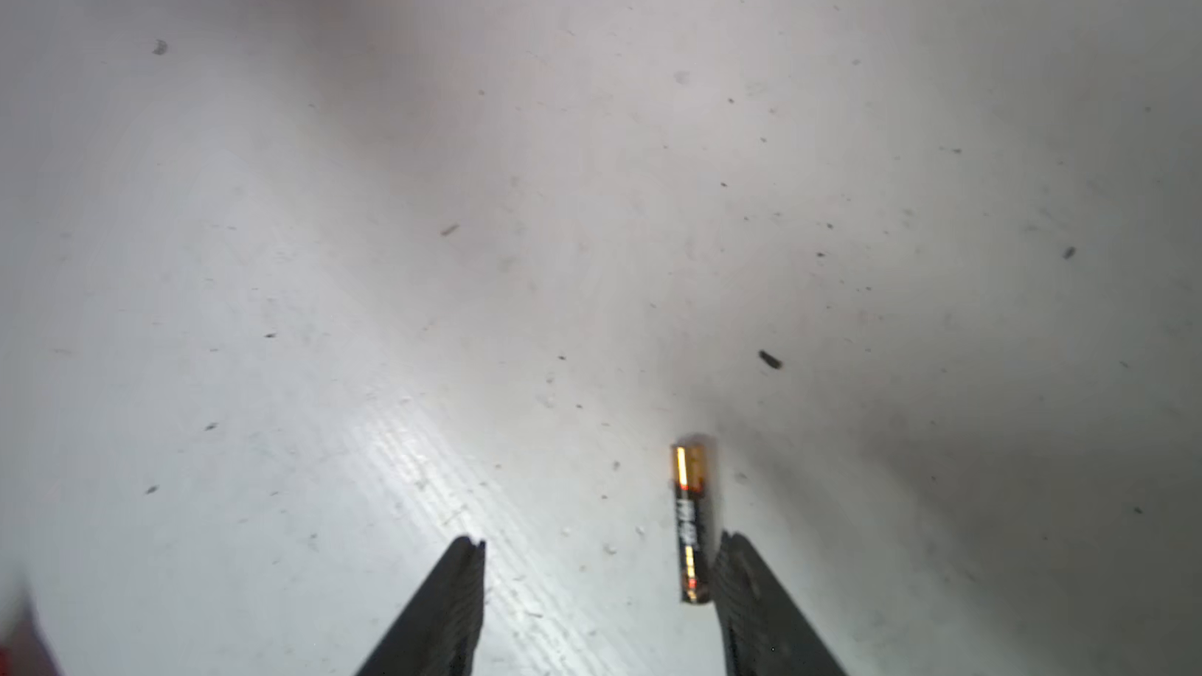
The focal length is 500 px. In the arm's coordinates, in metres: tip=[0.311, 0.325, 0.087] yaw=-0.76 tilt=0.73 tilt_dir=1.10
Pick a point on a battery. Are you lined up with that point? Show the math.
Battery: at (688, 457)
Spot straight below the gripper: (650, 490)
Gap right in the picture ≈ 0.014 m
Gap up in the picture ≈ 0.010 m
Picture right, in the arm's axes = (cos(yaw), sin(yaw)) = (cos(-0.76), sin(-0.76)) = (0.725, -0.689)
Picture up, in the arm's axes = (-sin(yaw), cos(yaw)) = (0.689, 0.725)
Move = gap right * picture right + gap up * picture up = 0.014 * (0.725, -0.689) + 0.010 * (0.689, 0.725) = (0.017, -0.002) m
Goal = tip + move = (0.311, 0.325) + (0.017, -0.002) = (0.328, 0.323) m
Length of the move = sqrt(0.017^2 + (-0.002)^2) = 0.017 m
Lined up (within 0.02 m)? 0.017 < 0.02, so yes
